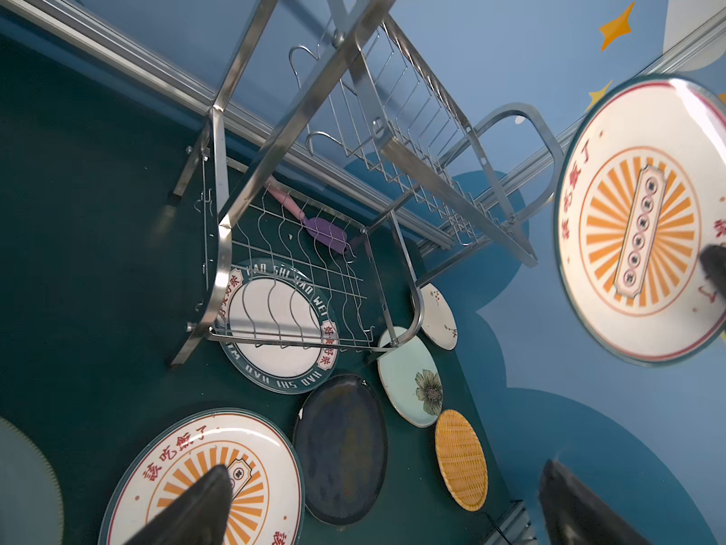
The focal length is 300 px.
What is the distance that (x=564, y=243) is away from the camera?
0.19 metres

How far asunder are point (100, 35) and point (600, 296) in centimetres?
56.3

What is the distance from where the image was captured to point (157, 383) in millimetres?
326

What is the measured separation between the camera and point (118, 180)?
0.41m

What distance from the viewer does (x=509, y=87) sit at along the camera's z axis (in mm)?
636

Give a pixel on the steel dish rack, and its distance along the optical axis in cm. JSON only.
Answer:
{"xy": [219, 245], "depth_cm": 27.9}

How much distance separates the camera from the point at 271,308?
45.3cm

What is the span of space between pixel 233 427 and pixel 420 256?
0.72m

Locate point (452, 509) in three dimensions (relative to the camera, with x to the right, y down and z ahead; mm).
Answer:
(169, 411, 520)

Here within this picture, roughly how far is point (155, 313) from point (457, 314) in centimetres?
76.9

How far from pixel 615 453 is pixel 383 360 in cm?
57.2

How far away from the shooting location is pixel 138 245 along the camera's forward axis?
386mm

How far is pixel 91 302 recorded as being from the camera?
32.7 centimetres

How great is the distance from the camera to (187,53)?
0.46 m

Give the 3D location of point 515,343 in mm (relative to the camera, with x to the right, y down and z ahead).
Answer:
(418, 183, 786)

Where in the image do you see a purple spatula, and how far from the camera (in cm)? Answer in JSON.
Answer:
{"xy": [324, 230], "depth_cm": 62.4}

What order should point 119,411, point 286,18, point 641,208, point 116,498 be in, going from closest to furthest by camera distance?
1. point 641,208
2. point 116,498
3. point 119,411
4. point 286,18

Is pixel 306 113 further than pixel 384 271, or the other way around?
pixel 384 271

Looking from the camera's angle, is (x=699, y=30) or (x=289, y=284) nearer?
(x=289, y=284)
